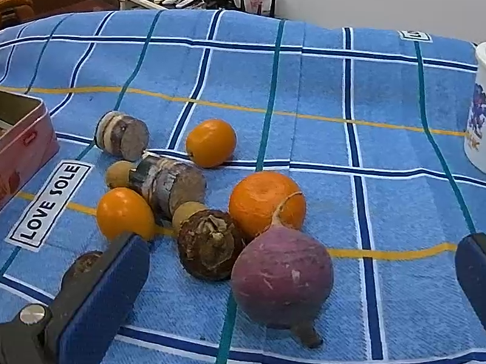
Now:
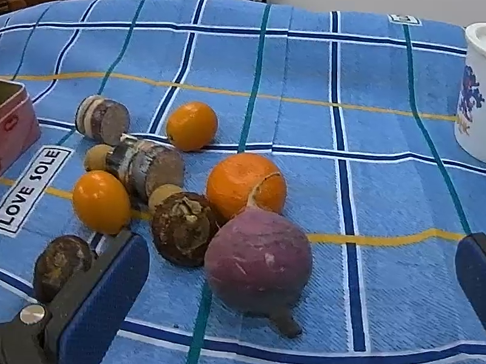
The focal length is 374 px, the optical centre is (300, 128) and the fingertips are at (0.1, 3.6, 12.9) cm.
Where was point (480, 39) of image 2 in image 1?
out of view
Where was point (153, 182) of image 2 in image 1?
[176, 199]
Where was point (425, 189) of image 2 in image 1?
[437, 204]
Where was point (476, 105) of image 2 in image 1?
out of view
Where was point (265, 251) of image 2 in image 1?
[291, 268]
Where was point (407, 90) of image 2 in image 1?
[418, 105]
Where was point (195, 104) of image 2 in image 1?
[213, 122]
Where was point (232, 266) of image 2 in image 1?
[260, 282]
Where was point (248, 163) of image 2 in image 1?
[269, 181]
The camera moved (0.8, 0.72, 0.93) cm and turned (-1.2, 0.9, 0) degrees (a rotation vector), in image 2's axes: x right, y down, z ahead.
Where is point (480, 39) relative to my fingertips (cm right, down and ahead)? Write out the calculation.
Same point in image 1: out of view, so can't triangulate
Depth by eye ≈ 27.2 cm
Right of the camera ≈ 14.5 cm
Down from the camera ≈ -7.2 cm
Offset = (right, down, depth) - fingertips = (14.5, -7.2, 27.2) - (0.1, 3.6, 12.9) = (14.4, -10.8, 14.3) cm
Between the fingers? no
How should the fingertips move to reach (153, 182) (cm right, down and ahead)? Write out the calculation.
Same point in image 1: (176, 199)
Lens distortion: too large to triangulate
Depth by eye ≈ 21.1 cm
Right of the camera ≈ -8.9 cm
Down from the camera ≈ 3.2 cm
Offset = (right, down, depth) - fingertips = (-8.9, 3.2, 21.1) - (0.1, 3.6, 12.9) = (-9.0, -0.4, 8.2) cm
Between the fingers? no
